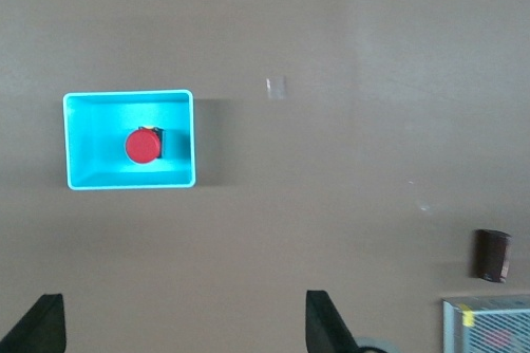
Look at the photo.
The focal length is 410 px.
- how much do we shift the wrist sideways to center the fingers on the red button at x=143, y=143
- left 67 mm
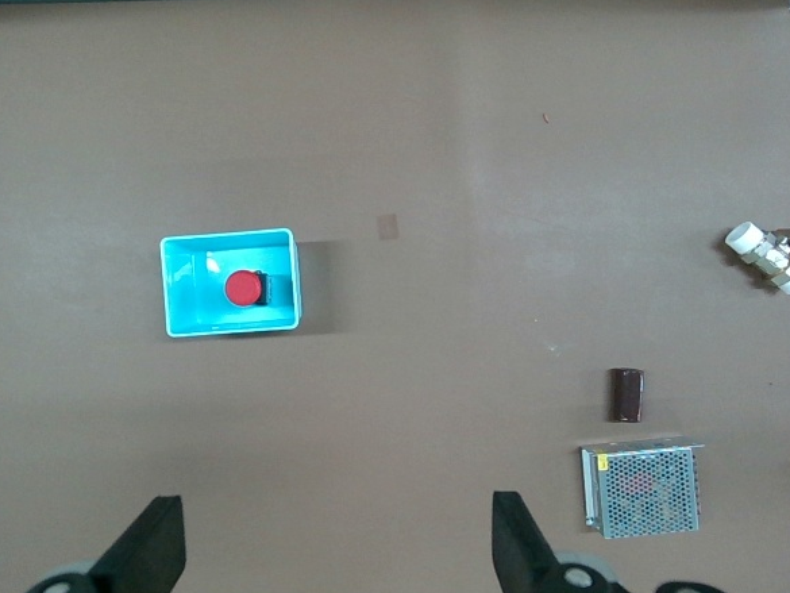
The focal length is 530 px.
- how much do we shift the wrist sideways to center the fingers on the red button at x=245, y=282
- left 126 mm
